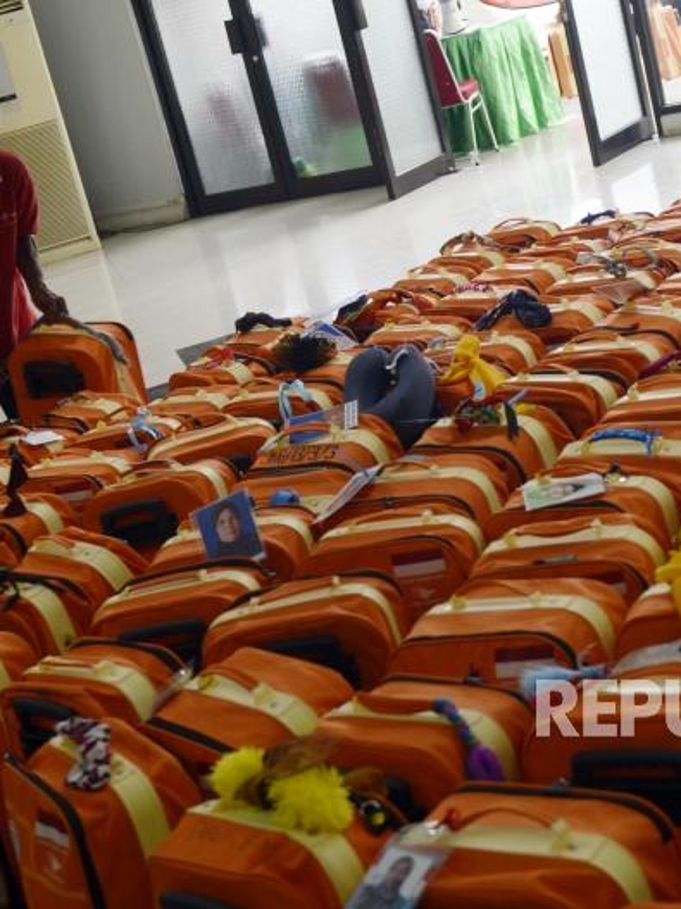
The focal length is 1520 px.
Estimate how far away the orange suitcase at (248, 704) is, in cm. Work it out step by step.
Edge pixels: (154, 740), (329, 669)
Real size ≈ 28.9 cm
Size in the image = √((329 - 154)² + (740 - 669)²) = 189 px
Depth = focal length × real size / size in the image = 1520 × 28.9 / 189 = 232.4 cm
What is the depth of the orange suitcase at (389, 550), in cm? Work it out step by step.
Edge pixels: (304, 559), (478, 558)
Real size ≈ 32.0 cm
Size in the image = √((478 - 304)² + (559 - 558)²) = 174 px
Depth = focal length × real size / size in the image = 1520 × 32.0 / 174 = 279.5 cm
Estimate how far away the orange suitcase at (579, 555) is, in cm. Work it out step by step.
Edge pixels: (491, 540), (663, 562)
Real size ≈ 29.1 cm
Size in the image = √((663 - 491)² + (562 - 540)²) = 173 px
Depth = focal length × real size / size in the image = 1520 × 29.1 / 173 = 255.7 cm
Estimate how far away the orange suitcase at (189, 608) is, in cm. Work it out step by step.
Edge pixels: (92, 618), (267, 582)
Real size ≈ 33.2 cm
Size in the image = √((267 - 92)² + (618 - 582)²) = 179 px
Depth = focal length × real size / size in the image = 1520 × 33.2 / 179 = 281.9 cm
